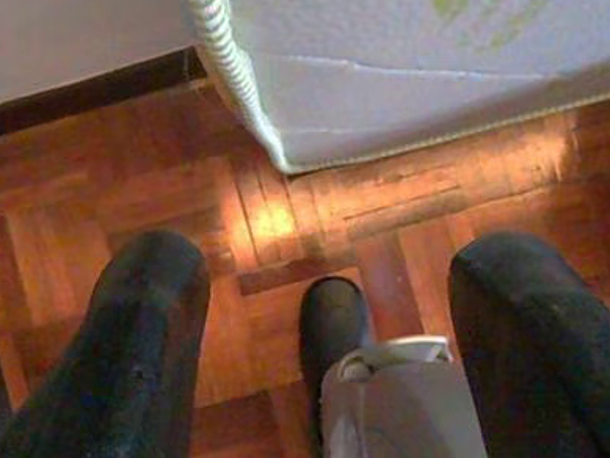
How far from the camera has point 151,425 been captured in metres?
0.064

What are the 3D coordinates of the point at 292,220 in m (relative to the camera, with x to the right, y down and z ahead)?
(-0.014, -0.009, 0.666)

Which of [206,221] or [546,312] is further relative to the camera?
[206,221]

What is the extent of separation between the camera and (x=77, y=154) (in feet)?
2.212

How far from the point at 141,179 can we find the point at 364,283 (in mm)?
258

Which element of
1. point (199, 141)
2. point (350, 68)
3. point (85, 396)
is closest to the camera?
point (85, 396)

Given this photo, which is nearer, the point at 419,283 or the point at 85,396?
the point at 85,396

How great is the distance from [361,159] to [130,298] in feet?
1.892

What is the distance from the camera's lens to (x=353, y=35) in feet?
0.757

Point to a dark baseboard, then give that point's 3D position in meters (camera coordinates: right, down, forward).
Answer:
[46, 107], at (-0.263, -0.123, 0.640)

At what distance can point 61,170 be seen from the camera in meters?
0.675

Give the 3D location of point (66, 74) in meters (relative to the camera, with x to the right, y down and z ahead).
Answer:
(-0.221, -0.143, 0.585)

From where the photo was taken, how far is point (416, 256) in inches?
26.25

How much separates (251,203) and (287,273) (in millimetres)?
83

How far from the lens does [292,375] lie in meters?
0.667

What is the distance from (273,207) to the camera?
26.20 inches

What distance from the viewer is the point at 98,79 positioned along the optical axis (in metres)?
0.616

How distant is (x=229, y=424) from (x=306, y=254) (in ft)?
0.645
